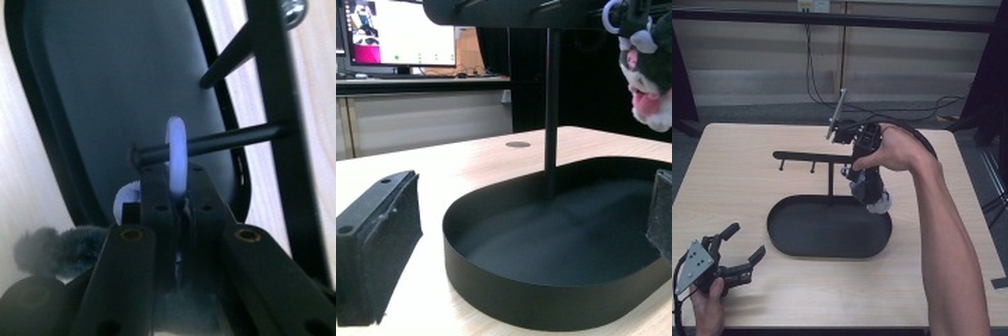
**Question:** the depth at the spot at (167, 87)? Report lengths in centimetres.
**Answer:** 26.0 cm

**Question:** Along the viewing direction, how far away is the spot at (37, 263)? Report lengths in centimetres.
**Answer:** 29.4 cm

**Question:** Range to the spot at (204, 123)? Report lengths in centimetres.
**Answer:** 26.5 cm

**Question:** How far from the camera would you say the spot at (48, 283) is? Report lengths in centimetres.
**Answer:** 6.5 cm

